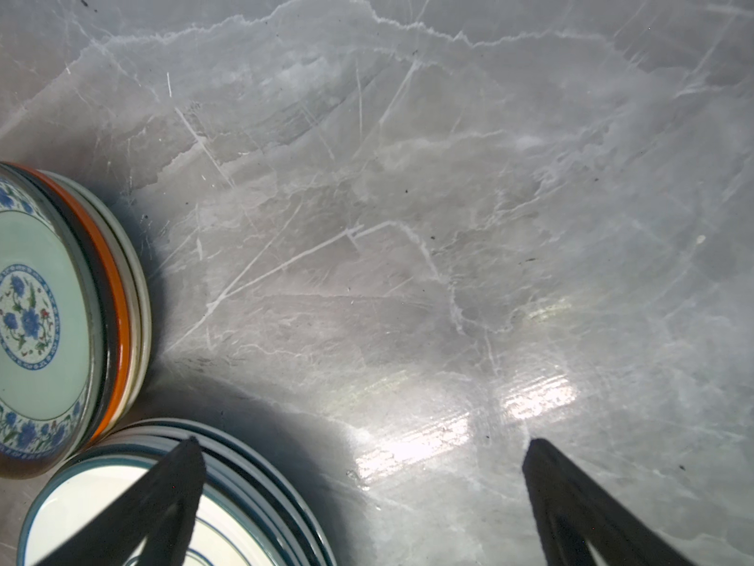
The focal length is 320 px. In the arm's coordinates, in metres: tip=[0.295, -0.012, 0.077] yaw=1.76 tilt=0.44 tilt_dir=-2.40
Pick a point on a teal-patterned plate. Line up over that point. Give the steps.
Teal-patterned plate: at (20, 314)
Going straight down, the gripper lands at: (397, 368)
Gap right in the image ≈ -0.200 m
Gap up in the image ≈ 0.023 m
Image right, in the arm's axes = (cos(yaw), sin(yaw)) = (cos(1.76), sin(1.76)) = (-0.188, 0.982)
Image up, in the arm's axes = (-sin(yaw), cos(yaw)) = (-0.982, -0.188)
Move = gap right · image right + gap up · image up = -0.200 · (-0.188, 0.982) + 0.023 · (-0.982, -0.188) = (0.015, -0.201) m
Target = tip + move = (0.295, -0.012) + (0.015, -0.201) = (0.310, -0.213) m
Length of the move = √(0.015² + (-0.201)²) = 0.202 m
Lined up before moving (within 0.02 m)? 0.202 ≥ 0.02, so no
